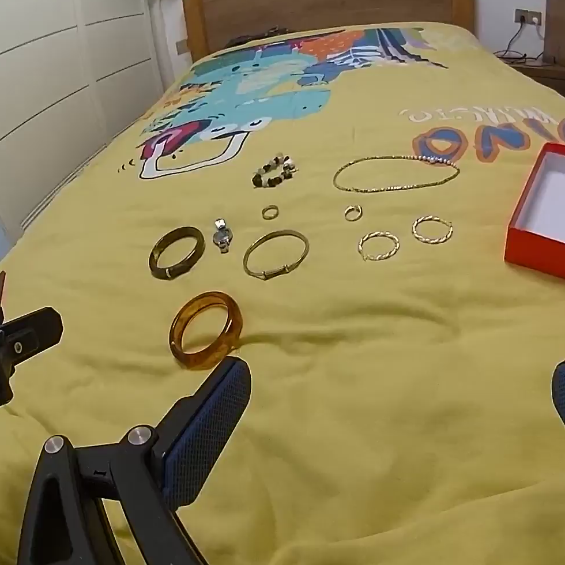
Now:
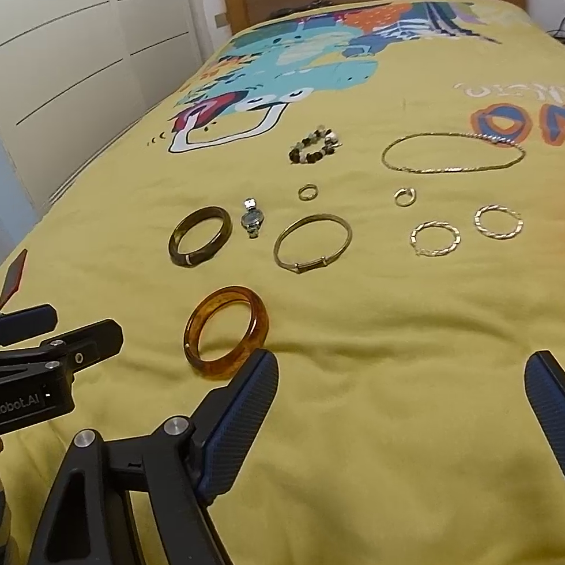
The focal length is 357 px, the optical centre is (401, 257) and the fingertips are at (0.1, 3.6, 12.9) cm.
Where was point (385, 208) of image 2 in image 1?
[337, 223]
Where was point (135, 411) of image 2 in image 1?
[130, 407]
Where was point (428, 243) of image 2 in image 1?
[373, 249]
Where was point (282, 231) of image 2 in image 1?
[249, 246]
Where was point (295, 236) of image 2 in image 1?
[261, 250]
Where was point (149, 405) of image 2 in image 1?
[142, 400]
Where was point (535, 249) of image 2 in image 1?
[464, 250]
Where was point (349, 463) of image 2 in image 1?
[313, 424]
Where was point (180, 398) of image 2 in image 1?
[169, 391]
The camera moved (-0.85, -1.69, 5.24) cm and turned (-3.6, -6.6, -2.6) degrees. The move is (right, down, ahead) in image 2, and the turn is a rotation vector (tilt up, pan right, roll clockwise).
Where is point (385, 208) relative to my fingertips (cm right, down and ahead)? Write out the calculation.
Match in image 1: (337, 223)
Lens distortion: small
Corrected for the turn = (337, 223) rotated by (3.6, 6.6, 2.6) degrees = (381, 199)
Shift in y = 199 - 208 = -9 px, too small to triangulate
Estimated depth: about 31.3 cm
Right of the camera = (x - centre x) * depth / focal length = (385 - 401) * 31.3 / 357 = -1.4 cm
Down from the camera = (y - centre y) * depth / focal length = (208 - 257) * 31.3 / 357 = -4.3 cm
From the fingertips = (right, down, depth) - fingertips = (-1.4, -4.3, 31.3) - (0.1, 3.6, 12.9) = (-1.5, -7.9, 18.4) cm
Between the fingers? no
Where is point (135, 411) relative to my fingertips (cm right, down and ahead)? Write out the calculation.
Match in image 1: (130, 407)
Lens distortion: too large to triangulate
Estimated depth: about 19.0 cm
Right of the camera: about -19.8 cm
Down from the camera: about 11.5 cm
From the fingertips = (right, down, depth) - fingertips = (-19.8, 11.5, 19.0) - (0.1, 3.6, 12.9) = (-19.9, 7.9, 6.1) cm
Between the fingers? no
